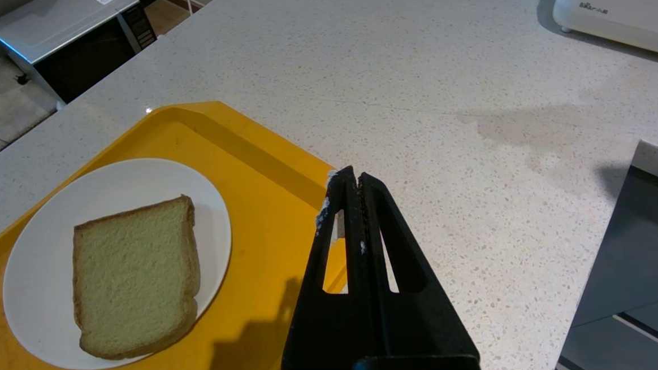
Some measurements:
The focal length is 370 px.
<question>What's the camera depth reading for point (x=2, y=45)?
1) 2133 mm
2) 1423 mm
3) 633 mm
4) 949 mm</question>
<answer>2)</answer>
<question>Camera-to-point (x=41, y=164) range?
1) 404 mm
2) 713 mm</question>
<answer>1)</answer>
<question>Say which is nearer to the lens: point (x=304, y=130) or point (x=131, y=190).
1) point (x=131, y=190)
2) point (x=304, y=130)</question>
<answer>1)</answer>
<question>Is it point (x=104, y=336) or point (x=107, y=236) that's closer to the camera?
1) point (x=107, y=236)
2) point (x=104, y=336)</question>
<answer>2)</answer>
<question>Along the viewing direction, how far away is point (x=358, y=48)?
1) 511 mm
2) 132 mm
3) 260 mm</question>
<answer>1)</answer>
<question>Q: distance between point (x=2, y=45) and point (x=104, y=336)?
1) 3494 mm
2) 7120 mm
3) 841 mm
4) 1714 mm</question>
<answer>4)</answer>
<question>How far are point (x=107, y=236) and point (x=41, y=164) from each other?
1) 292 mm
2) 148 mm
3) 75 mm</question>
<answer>2)</answer>
